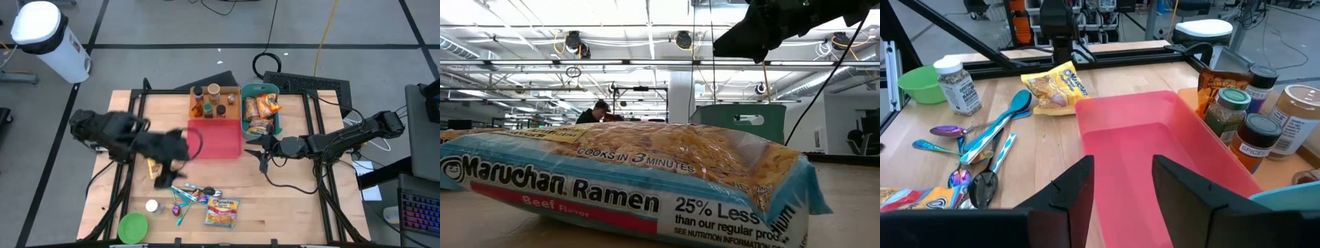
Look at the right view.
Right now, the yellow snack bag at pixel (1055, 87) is three hundred sixty-eight millimetres from the gripper tips.
